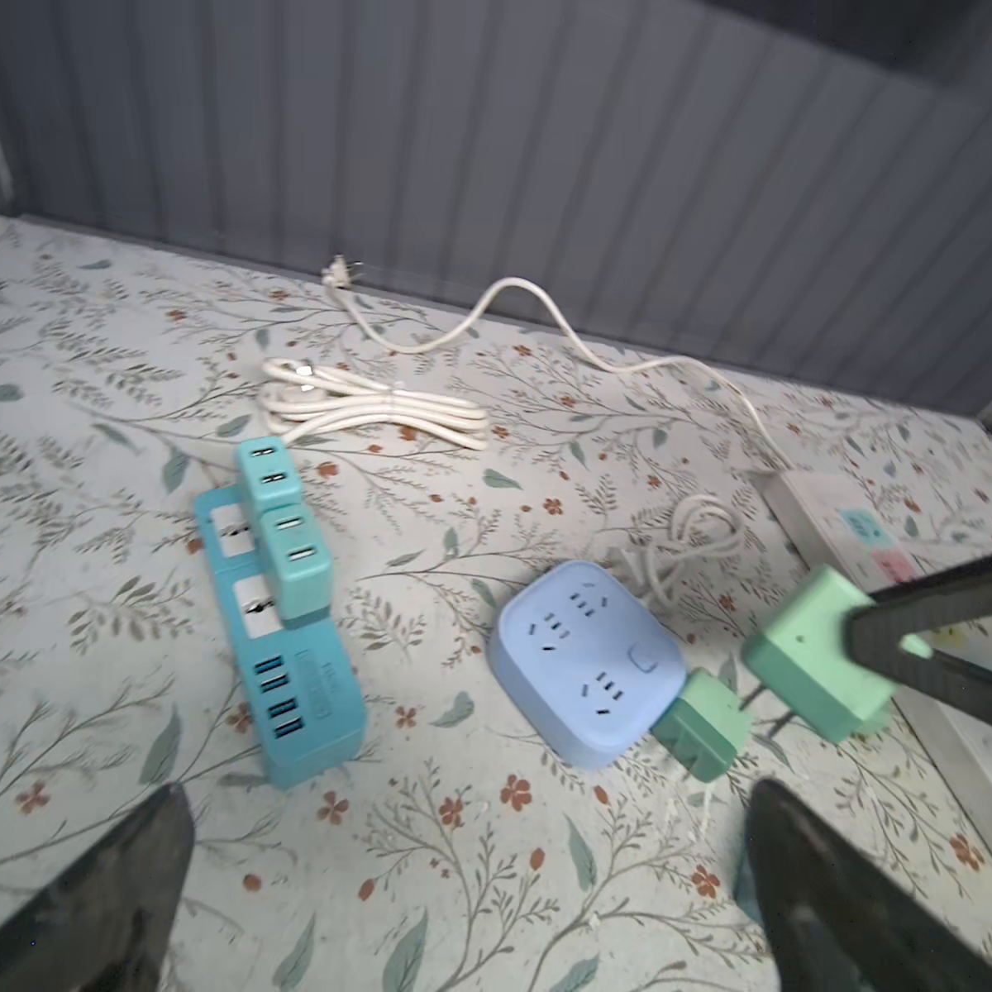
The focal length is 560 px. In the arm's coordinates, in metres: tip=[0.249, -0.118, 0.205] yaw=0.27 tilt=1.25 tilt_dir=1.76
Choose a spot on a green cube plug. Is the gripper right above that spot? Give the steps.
Green cube plug: at (794, 652)
Where the gripper would land: (350, 973)
Offset right in the image ≈ 0.133 m
Offset up in the image ≈ 0.071 m
Image right, in the arm's axes = (cos(yaw), sin(yaw)) = (cos(0.27), sin(0.27)) = (0.964, 0.267)
Image up, in the arm's axes = (-sin(yaw), cos(yaw)) = (-0.267, 0.964)
Move = offset right · image right + offset up · image up = 0.133 · (0.964, 0.267) + 0.071 · (-0.267, 0.964) = (0.109, 0.104) m
New position = tip + move = (0.249, -0.118) + (0.109, 0.104) = (0.358, -0.014) m
Distance to move = √(0.109² + 0.104²) = 0.151 m
Lined up (within 0.02 m)? 0.151 ≥ 0.02, so no
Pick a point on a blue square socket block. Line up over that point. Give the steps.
Blue square socket block: at (303, 693)
Where the gripper would land: (350, 973)
Offset right in the image ≈ -0.039 m
Offset up in the image ≈ 0.095 m
Image right, in the arm's axes = (cos(yaw), sin(yaw)) = (cos(0.27), sin(0.27)) = (0.964, 0.267)
Image up, in the arm's axes = (-sin(yaw), cos(yaw)) = (-0.267, 0.964)
Move = offset right · image right + offset up · image up = -0.039 · (0.964, 0.267) + 0.095 · (-0.267, 0.964) = (-0.063, 0.081) m
New position = tip + move = (0.249, -0.118) + (-0.063, 0.081) = (0.186, -0.037) m
Distance to move = √((-0.063)² + 0.081²) = 0.103 m
Lined up to begin with (within 0.02 m)? 0.103 ≥ 0.02, so no
